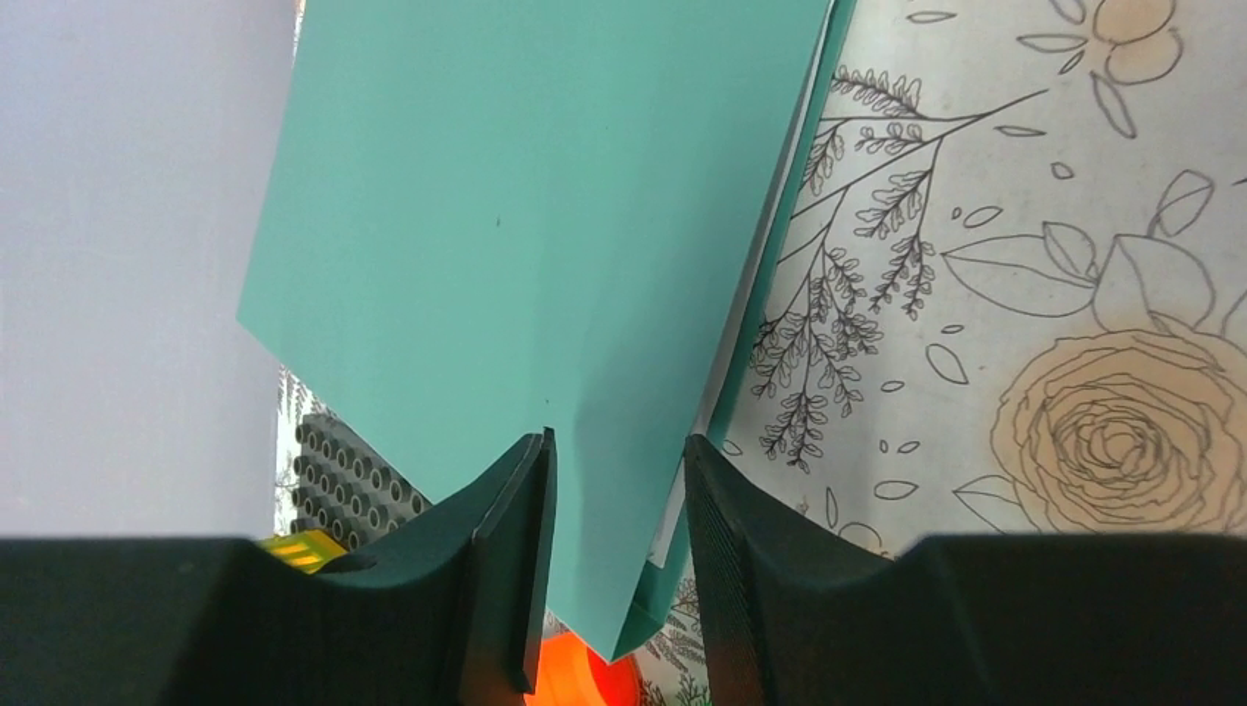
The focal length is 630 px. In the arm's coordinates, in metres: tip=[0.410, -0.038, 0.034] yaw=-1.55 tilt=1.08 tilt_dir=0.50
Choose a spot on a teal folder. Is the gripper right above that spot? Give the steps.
Teal folder: pixel (530, 146)
Where the gripper would land: (657, 435)
Gap right in the picture ≈ -0.047 m
Gap up in the picture ≈ 0.085 m
Picture right, in the arm's axes = (cos(yaw), sin(yaw)) = (cos(-1.55), sin(-1.55)) = (0.021, -1.000)
Picture up, in the arm's axes = (-sin(yaw), cos(yaw)) = (1.000, 0.021)
Move = gap right * picture right + gap up * picture up = -0.047 * (0.021, -1.000) + 0.085 * (1.000, 0.021) = (0.084, 0.049) m
Goal = tip + move = (0.410, -0.038) + (0.084, 0.049) = (0.494, 0.011) m
Length of the move = sqrt(0.084^2 + 0.049^2) = 0.097 m
Lined up (within 0.02 m)? 0.097 >= 0.02, so no
